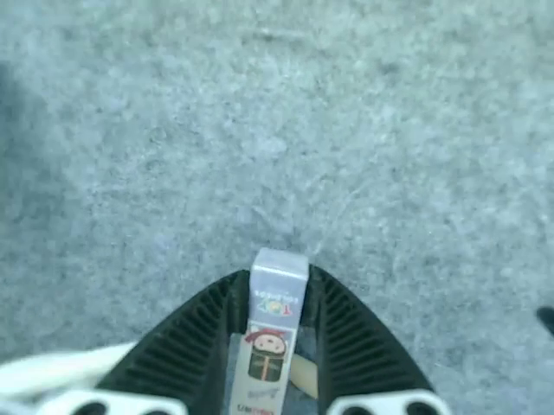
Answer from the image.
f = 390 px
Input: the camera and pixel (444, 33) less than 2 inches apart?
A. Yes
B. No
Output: B. No
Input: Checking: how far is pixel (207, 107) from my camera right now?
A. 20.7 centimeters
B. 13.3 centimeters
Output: B. 13.3 centimeters
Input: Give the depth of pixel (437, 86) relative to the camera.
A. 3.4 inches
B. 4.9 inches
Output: B. 4.9 inches
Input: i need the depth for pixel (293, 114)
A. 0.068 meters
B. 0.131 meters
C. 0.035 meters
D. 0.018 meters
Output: B. 0.131 meters
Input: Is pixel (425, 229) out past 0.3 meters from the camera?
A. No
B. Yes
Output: A. No
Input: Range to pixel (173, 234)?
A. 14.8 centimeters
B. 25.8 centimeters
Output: A. 14.8 centimeters
